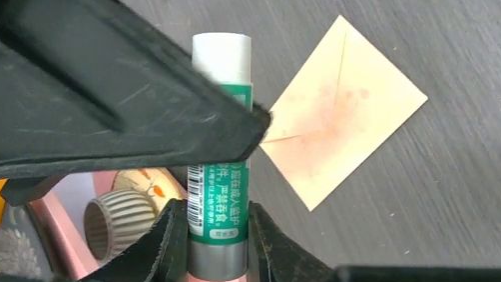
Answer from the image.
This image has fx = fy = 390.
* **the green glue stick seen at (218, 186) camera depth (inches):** 4.5
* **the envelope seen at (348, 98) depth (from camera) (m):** 0.361
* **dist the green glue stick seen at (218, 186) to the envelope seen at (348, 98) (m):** 0.280
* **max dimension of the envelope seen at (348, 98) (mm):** 157
